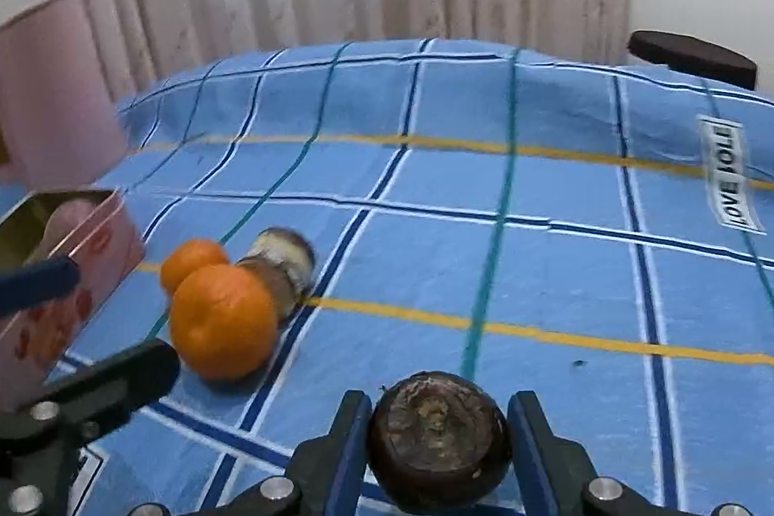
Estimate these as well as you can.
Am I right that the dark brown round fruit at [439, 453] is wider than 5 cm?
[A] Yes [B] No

B

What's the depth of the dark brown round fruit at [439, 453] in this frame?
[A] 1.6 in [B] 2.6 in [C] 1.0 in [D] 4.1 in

D

